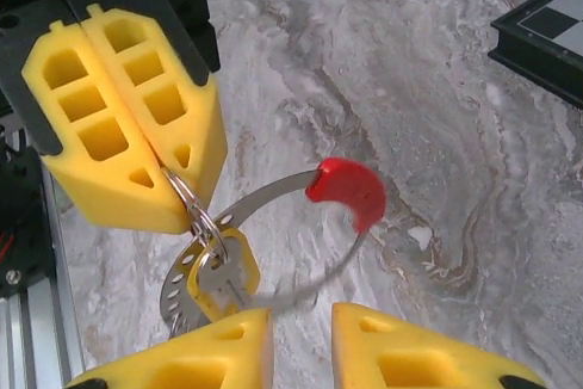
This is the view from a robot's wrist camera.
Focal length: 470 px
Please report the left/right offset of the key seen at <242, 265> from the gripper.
1.7 cm to the left
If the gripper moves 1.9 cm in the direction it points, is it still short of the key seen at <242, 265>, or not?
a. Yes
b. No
a. Yes
